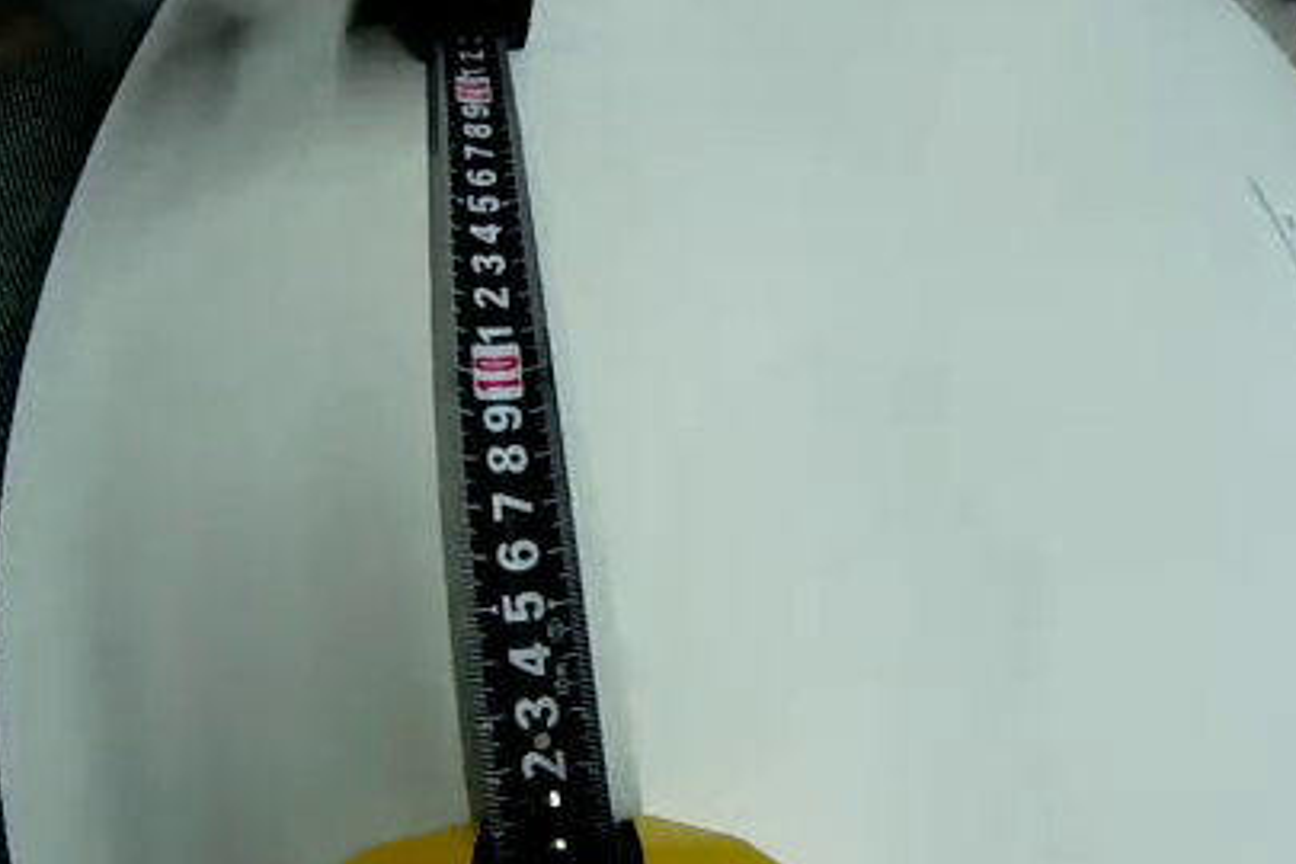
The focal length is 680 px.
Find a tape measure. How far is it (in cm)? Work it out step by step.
Pixel: (520, 596)
Edges: (450, 471), (562, 461)
Span in pixels = √((562 - 450)² + (471 - 461)²) = 112 px
Real span ≈ 2.2 cm
Distance = focal length · real span / span in pixels = 680 · 2.2 / 112 = 13.4 cm
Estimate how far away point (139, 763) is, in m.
0.132
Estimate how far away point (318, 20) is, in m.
0.206
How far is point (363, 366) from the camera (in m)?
0.159
